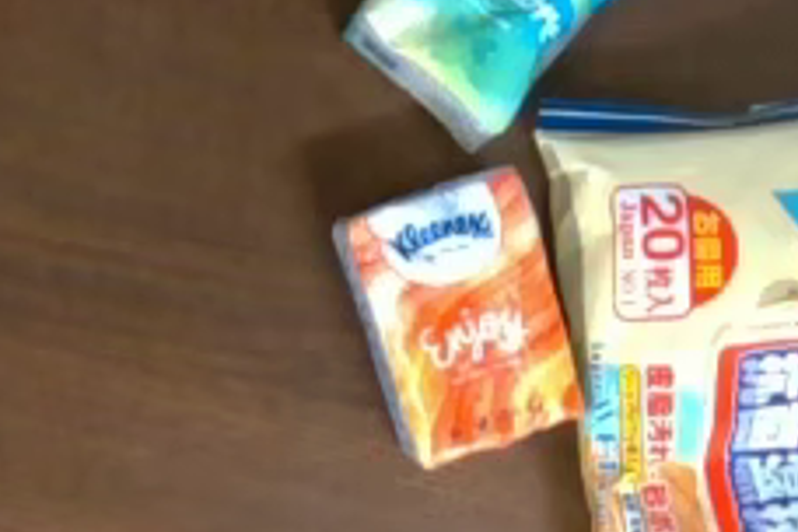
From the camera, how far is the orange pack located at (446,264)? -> The estimated depth of the orange pack located at (446,264) from the camera is 0.311 m.
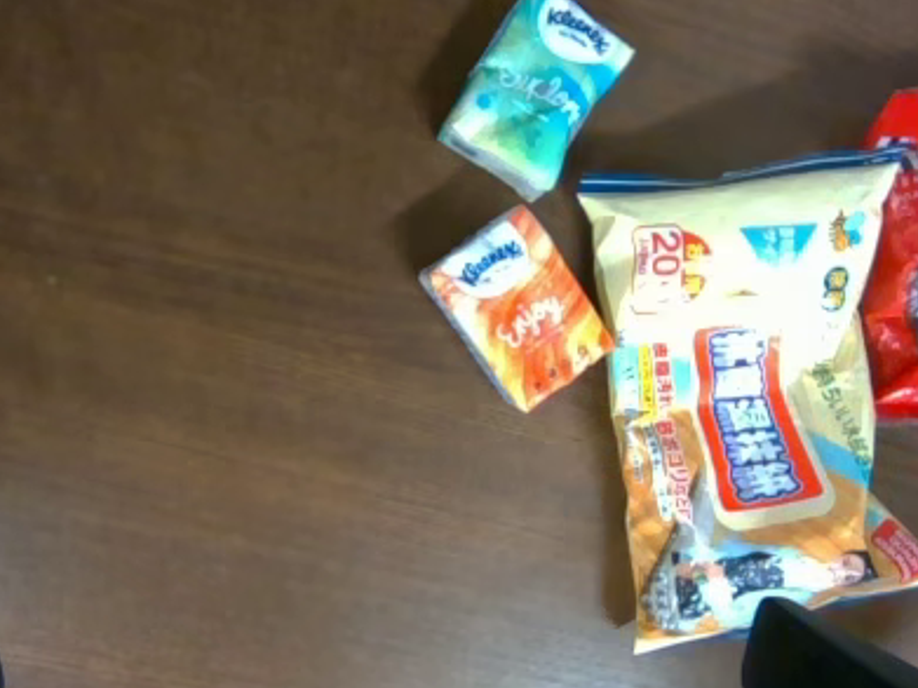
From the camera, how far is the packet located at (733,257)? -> The estimated depth of the packet located at (733,257) from the camera is 0.327 m.
